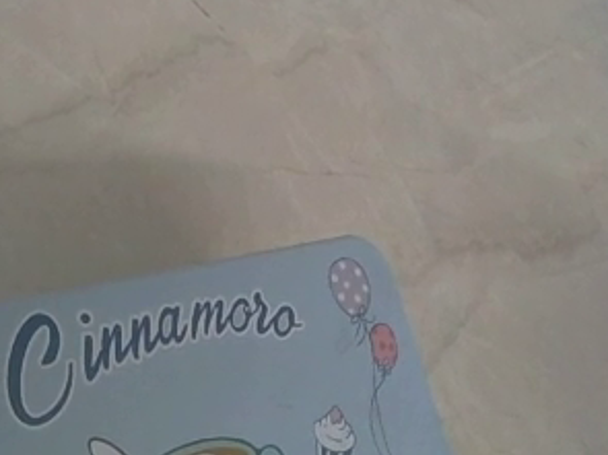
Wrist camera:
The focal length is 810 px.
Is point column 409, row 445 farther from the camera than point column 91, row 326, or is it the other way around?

point column 409, row 445

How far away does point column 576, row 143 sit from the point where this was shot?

about 0.507 meters

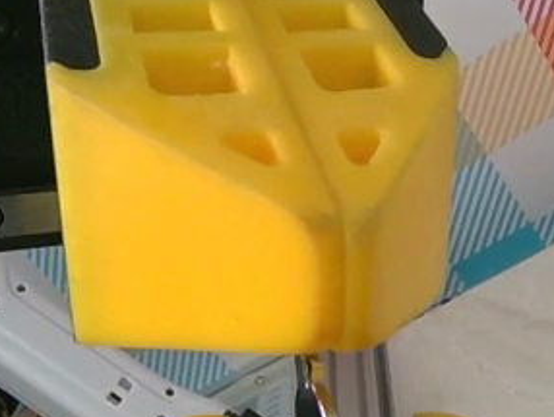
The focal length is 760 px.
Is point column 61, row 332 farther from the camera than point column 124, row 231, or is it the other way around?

point column 61, row 332

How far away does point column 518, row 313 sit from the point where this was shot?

about 0.624 meters

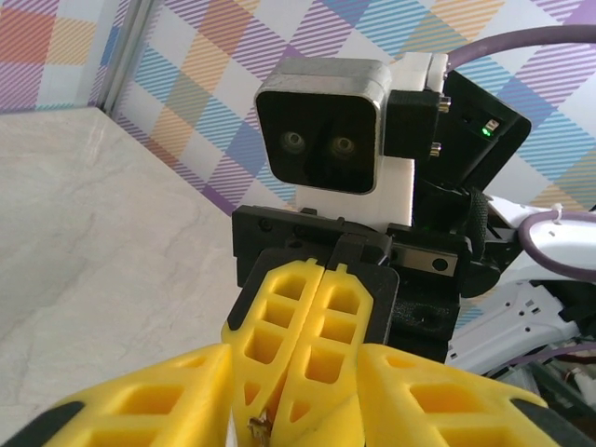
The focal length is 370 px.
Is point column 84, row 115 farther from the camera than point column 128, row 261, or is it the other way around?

point column 84, row 115

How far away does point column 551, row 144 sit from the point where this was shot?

about 0.621 meters

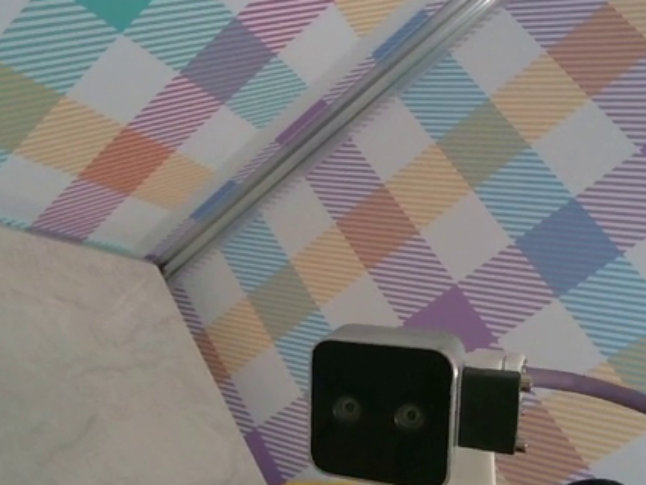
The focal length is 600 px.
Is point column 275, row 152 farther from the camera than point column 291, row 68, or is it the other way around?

point column 275, row 152

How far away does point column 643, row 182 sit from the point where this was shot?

about 0.707 meters

